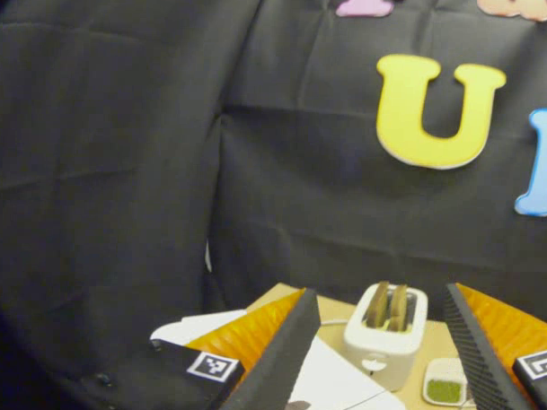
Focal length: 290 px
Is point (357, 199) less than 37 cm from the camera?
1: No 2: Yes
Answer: 1: No
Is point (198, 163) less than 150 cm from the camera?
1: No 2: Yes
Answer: 2: Yes
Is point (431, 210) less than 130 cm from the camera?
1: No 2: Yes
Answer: 2: Yes
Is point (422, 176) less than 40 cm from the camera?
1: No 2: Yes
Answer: 1: No
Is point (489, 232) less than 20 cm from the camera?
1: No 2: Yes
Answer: 1: No
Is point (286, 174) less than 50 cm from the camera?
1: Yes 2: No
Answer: 2: No
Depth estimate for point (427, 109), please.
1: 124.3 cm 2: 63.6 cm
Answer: 2: 63.6 cm
